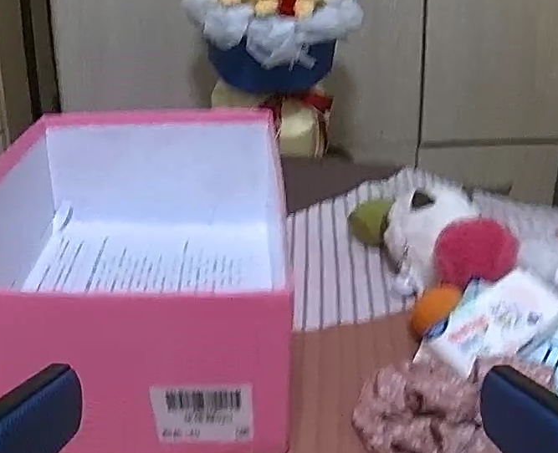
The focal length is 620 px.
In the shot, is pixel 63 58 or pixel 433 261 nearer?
pixel 433 261

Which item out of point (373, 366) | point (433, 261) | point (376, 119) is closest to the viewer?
point (373, 366)

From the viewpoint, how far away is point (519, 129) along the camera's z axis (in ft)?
4.106

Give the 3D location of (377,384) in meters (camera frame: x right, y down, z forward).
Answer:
(0.057, 0.092, 0.352)

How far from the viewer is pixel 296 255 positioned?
0.526 metres

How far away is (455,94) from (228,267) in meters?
0.865

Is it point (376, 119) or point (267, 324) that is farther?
point (376, 119)

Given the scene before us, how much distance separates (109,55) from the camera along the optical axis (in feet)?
3.631

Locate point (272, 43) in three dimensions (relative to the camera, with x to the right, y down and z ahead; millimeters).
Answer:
(-9, -257, 848)

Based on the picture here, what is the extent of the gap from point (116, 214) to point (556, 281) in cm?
37.8

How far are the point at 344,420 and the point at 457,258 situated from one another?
0.137 m

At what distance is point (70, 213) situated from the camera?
0.554 meters

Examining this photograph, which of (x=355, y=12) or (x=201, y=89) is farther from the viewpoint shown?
(x=201, y=89)

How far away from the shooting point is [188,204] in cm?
55.3

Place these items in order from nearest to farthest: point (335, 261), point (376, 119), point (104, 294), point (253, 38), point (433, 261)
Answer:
point (104, 294) < point (433, 261) < point (335, 261) < point (253, 38) < point (376, 119)

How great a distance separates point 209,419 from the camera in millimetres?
303

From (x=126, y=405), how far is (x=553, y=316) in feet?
0.795

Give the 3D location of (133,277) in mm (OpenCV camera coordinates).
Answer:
(-115, 40, 485)

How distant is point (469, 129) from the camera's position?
124.3 centimetres

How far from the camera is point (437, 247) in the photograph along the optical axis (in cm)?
43.0

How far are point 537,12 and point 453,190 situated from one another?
872 millimetres

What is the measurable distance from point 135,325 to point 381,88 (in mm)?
1000

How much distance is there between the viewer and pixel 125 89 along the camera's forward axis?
3.733ft
